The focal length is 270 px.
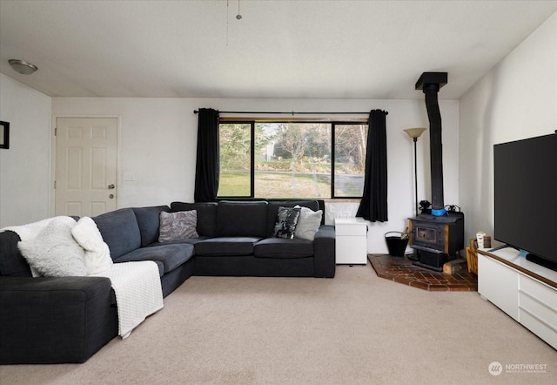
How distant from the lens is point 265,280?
3145mm

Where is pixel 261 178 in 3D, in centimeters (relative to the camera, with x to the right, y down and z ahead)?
(-28, -23, 435)

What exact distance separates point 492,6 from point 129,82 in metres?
4.03

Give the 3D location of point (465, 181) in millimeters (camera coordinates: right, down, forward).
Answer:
(2703, -158, 3879)

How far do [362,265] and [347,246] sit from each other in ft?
1.09

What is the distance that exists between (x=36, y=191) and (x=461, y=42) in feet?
18.9

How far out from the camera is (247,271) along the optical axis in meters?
3.25

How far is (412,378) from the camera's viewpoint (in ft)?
4.99

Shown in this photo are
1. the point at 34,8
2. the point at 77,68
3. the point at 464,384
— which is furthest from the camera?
the point at 77,68

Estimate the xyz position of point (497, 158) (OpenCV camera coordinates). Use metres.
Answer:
(2.12, -0.33, 2.60)

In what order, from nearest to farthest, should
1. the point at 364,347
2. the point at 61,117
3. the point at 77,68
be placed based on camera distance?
the point at 364,347, the point at 77,68, the point at 61,117

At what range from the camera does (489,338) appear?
1.93 m

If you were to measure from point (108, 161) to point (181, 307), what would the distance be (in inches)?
118

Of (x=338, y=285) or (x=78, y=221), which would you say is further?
(x=338, y=285)

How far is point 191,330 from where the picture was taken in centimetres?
204

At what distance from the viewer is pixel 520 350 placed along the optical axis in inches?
70.3

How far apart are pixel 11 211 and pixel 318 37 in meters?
4.50

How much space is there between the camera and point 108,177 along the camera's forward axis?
14.0 ft

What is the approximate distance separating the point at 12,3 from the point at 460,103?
17.2 feet

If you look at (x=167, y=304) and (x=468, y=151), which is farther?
(x=468, y=151)

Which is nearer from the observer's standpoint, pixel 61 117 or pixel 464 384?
pixel 464 384

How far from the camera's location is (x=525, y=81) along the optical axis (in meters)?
2.61

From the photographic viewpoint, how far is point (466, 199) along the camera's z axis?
150 inches
